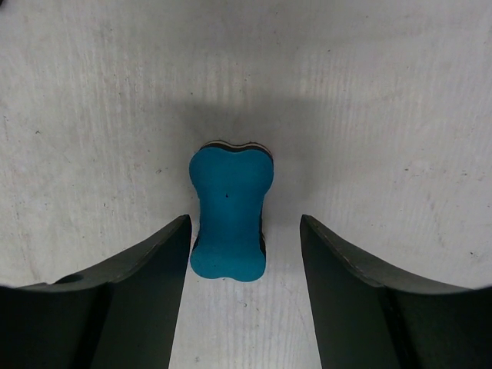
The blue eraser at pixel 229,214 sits 0.01 meters from the gripper's fingertips.
